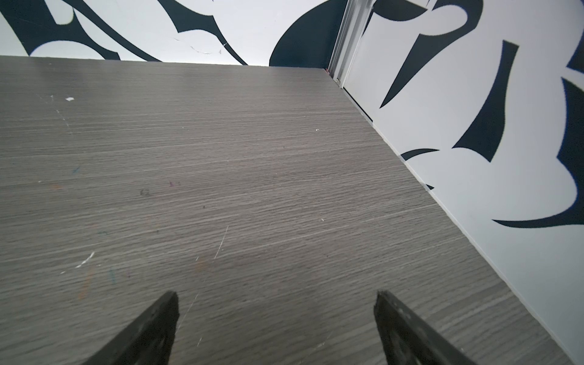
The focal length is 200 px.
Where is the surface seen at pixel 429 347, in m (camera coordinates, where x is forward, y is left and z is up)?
(0.062, -0.046, -0.047)

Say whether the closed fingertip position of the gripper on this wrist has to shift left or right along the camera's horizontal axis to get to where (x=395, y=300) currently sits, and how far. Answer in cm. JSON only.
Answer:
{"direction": "right", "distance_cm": 4.8}

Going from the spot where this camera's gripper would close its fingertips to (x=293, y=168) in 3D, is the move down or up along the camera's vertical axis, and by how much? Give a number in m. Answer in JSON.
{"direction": "up", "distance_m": 0.068}

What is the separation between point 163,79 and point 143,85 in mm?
30

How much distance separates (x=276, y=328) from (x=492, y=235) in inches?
11.13

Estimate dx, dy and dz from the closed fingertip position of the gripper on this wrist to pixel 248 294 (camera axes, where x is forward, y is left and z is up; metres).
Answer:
(0.052, 0.021, -0.024)

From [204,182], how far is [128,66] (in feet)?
0.876

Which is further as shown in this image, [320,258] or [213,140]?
[213,140]

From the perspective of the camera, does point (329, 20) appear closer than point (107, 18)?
No

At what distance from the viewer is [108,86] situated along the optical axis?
282mm

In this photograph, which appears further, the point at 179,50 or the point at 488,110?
the point at 179,50

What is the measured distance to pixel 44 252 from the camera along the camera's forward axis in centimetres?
14.4

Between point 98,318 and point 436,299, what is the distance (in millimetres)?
243

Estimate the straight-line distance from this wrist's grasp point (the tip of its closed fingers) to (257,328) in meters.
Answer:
0.057

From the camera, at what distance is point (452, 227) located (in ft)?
0.707

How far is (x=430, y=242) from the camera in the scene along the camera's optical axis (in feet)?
0.655

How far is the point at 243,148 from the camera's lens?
0.802ft

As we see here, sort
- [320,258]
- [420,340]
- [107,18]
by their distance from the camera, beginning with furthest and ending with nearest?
[107,18], [320,258], [420,340]

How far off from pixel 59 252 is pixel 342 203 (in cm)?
23.5

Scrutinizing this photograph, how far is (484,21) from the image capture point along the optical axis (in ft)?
0.756

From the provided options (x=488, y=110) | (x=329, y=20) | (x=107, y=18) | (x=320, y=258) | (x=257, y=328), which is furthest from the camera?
(x=329, y=20)

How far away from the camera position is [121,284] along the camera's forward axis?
0.455 ft

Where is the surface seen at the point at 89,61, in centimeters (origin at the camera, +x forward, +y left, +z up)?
(31.2, 28.7, 17.6)

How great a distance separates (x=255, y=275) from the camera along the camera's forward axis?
0.509 ft

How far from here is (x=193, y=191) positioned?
0.195 m

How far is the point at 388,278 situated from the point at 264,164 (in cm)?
15.7

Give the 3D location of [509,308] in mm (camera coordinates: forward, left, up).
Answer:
(170, -193, -96)
